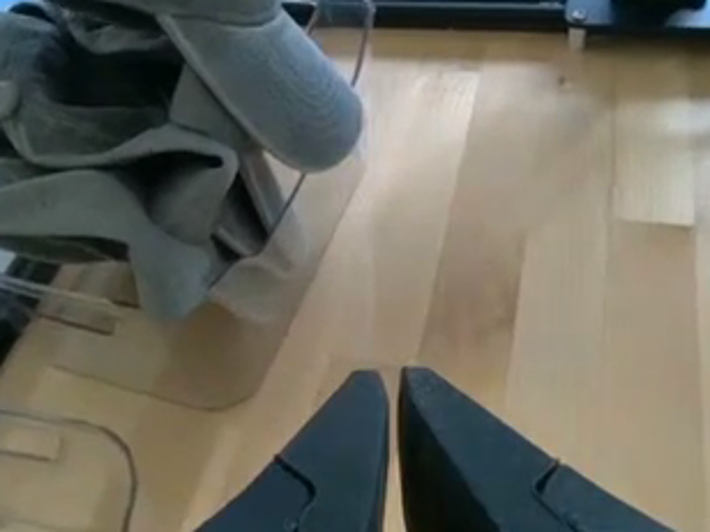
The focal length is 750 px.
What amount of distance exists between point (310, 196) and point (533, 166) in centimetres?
14.7

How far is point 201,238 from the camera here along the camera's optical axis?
0.31 meters

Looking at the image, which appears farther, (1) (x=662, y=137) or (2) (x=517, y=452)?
(1) (x=662, y=137)

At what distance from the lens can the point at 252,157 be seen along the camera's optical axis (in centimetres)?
33.0

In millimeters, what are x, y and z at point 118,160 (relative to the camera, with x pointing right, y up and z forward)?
(-96, 43, 299)

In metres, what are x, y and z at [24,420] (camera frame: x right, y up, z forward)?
(-0.185, -0.086, 0.404)

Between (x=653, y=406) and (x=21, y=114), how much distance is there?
1.060 feet

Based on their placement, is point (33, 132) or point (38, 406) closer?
point (33, 132)

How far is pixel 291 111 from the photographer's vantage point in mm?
316

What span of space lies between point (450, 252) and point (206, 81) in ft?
0.66

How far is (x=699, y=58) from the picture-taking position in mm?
546

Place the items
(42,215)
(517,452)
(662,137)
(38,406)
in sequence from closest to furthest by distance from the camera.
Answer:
(517,452) → (42,215) → (38,406) → (662,137)

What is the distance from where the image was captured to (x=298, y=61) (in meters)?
0.32

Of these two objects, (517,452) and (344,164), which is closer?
(517,452)

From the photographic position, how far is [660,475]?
35.2 centimetres

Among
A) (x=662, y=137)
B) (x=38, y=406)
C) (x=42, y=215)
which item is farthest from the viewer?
(x=662, y=137)

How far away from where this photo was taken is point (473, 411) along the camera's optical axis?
0.09 metres

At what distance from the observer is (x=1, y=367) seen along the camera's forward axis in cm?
42.8

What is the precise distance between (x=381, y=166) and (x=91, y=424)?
0.25 metres

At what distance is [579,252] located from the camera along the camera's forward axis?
0.44 metres

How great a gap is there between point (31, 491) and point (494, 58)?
43.4cm

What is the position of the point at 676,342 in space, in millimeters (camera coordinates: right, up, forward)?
(166, -40, 397)
